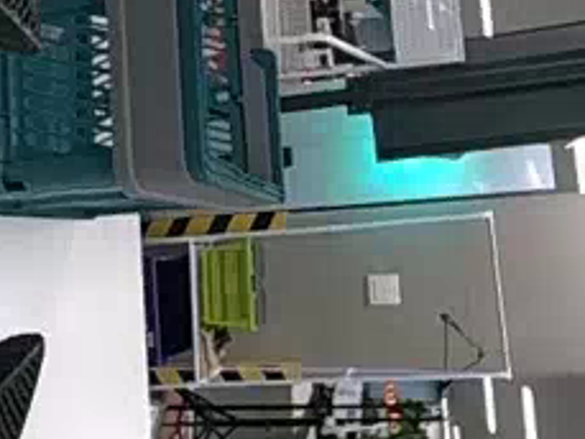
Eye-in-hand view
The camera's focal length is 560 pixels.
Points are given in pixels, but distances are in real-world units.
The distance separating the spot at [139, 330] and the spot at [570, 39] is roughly one thousand four hundred seventy-two millimetres.
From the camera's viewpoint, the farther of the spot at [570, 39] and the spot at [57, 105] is the spot at [570, 39].
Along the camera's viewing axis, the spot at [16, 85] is three hundred fifty-five millimetres out.
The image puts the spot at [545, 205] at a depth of two thousand two hundred forty-three millimetres.
